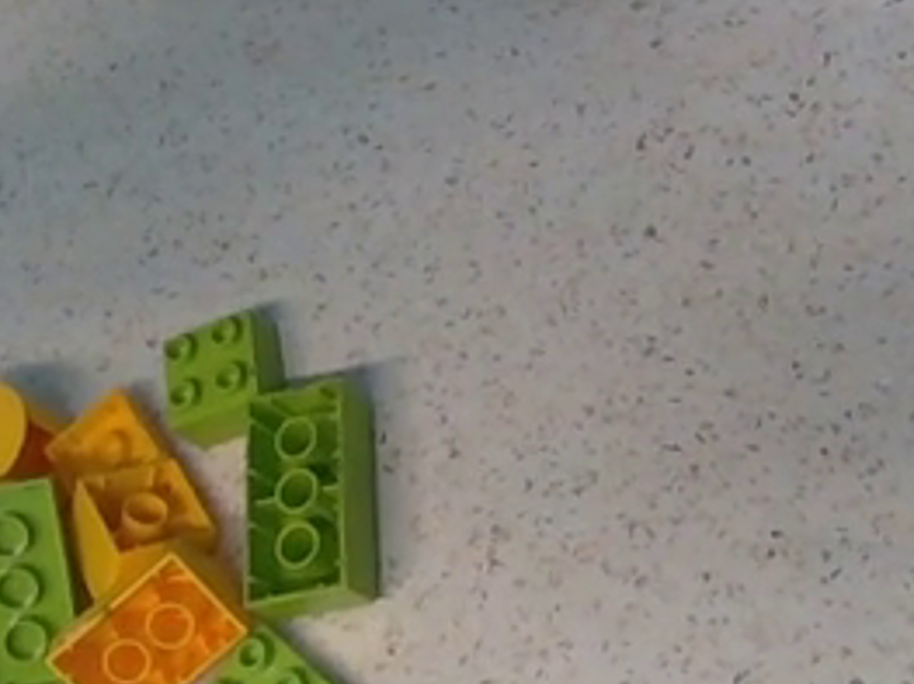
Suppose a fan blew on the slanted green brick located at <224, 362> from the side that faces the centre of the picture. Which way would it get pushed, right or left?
Left.
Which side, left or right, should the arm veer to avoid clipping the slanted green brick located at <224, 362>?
Right.
